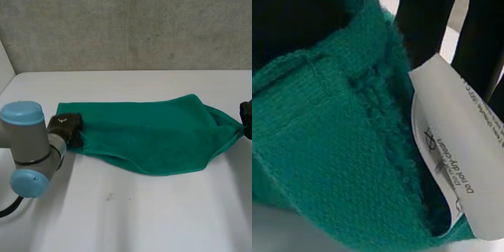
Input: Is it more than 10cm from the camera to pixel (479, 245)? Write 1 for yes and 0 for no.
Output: 1
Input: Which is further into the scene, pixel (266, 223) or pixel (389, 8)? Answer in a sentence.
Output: In this photo, of pixel (266, 223) and pixel (389, 8), the more distant one is pixel (389, 8).
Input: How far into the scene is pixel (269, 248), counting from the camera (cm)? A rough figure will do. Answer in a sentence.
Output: From the lens, pixel (269, 248) is about 21cm away.
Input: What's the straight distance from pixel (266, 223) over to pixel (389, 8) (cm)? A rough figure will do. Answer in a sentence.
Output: The segment joining pixel (266, 223) and pixel (389, 8) has a length of 45cm.
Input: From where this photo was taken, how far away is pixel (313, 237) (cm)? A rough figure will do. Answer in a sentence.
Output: Seen from the camera, pixel (313, 237) lies at a depth of 22cm.
